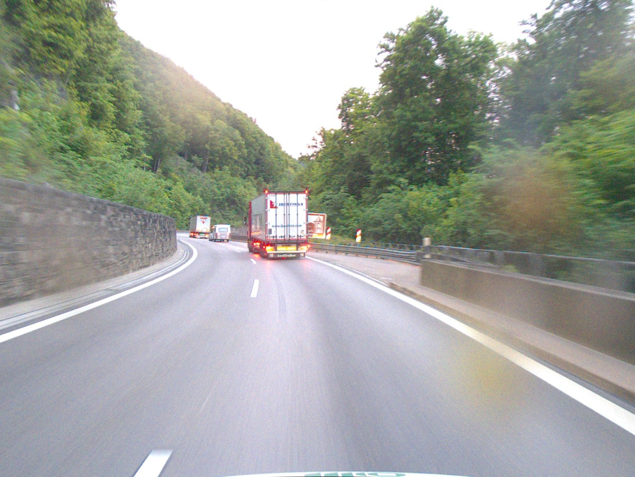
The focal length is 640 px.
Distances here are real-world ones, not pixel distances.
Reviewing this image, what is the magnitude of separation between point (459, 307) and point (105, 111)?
49.6m

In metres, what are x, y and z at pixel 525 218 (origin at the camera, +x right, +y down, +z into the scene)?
(9.84, -0.88, 30.24)

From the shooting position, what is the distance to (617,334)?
7652 mm

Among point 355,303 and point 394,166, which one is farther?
point 394,166

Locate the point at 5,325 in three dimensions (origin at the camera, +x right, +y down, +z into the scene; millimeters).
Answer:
(-5461, 1454, 11276)

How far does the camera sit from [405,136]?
2728 inches

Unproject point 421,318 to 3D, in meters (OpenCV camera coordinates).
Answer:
(1.91, 1.41, 11.82)

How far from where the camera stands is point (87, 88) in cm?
4747

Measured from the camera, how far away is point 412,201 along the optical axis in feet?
179

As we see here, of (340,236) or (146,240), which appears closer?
(146,240)

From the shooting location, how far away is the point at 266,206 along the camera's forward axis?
36888 mm

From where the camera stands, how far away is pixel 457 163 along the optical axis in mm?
67873

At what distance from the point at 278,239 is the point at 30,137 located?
14479mm

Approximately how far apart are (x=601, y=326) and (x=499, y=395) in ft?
8.68

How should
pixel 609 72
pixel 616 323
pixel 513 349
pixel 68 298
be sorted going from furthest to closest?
1. pixel 68 298
2. pixel 609 72
3. pixel 513 349
4. pixel 616 323

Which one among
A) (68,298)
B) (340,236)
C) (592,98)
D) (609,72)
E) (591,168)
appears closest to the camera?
(609,72)

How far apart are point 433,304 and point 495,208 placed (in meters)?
20.3

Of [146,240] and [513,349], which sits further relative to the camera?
[146,240]

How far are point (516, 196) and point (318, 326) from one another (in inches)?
899

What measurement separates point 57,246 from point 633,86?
14.3 m

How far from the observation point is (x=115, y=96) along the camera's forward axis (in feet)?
203

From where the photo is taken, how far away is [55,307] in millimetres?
13973

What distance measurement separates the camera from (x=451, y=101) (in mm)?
69855
